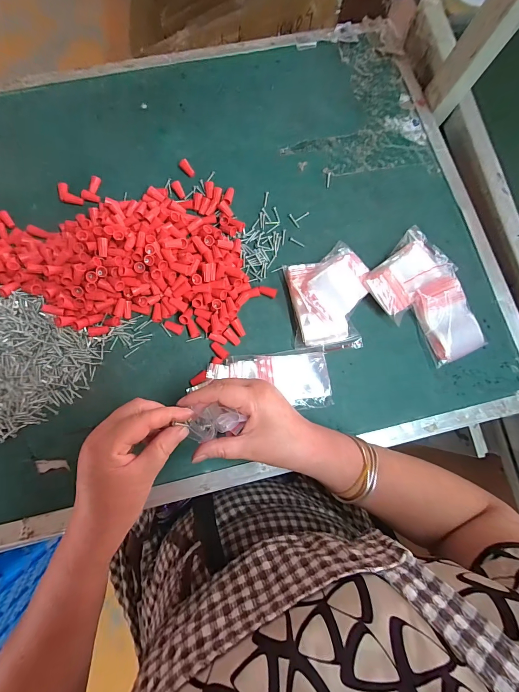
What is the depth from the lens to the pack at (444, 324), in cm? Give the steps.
Edges: (428, 280), (464, 357)
Physical size across the line of sight ≈ 10.1 cm
Size in pixels = √((464 - 428)² + (357 - 280)²) = 85 px
Focal length ≈ 310 px
Distance from the camera = focal length · physical size / size in pixels = 310 · 10.1 / 85 = 36.8 cm
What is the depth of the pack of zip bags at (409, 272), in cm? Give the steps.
Edges: (434, 246), (377, 303)
Physical size across the line of sight ≈ 9.9 cm
Size in pixels = √((434 - 377)² + (303 - 246)²) = 81 px
Distance from the camera = focal length · physical size / size in pixels = 310 · 9.9 / 81 = 37.9 cm
